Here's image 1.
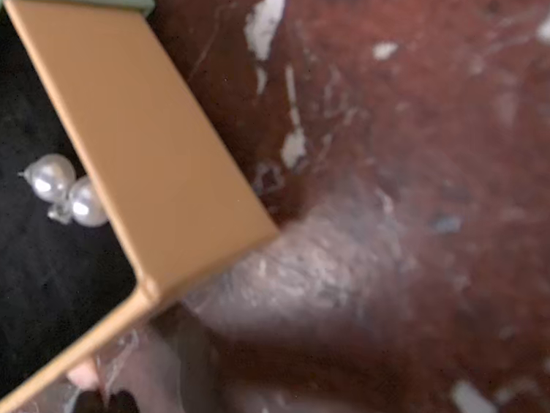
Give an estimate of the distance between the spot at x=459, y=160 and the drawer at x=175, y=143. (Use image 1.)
approx. 0.037 meters
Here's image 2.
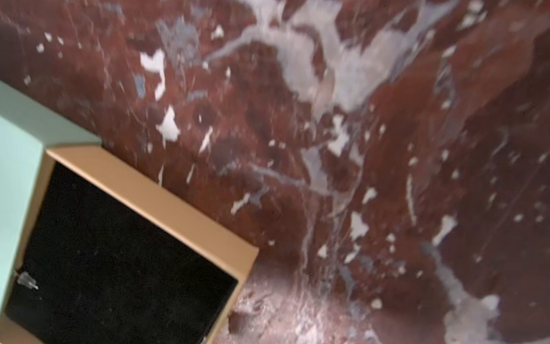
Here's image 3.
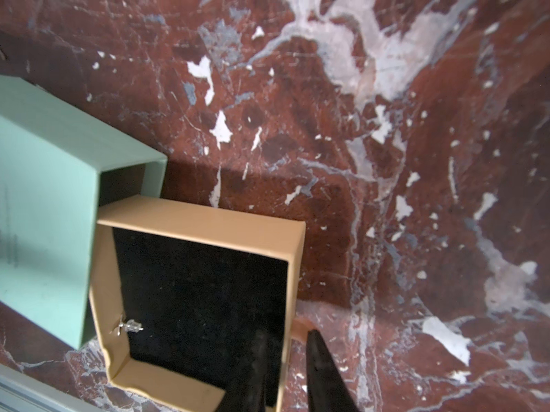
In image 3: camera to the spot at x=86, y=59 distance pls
approx. 0.113 meters
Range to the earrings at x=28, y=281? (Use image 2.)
approx. 0.128 meters
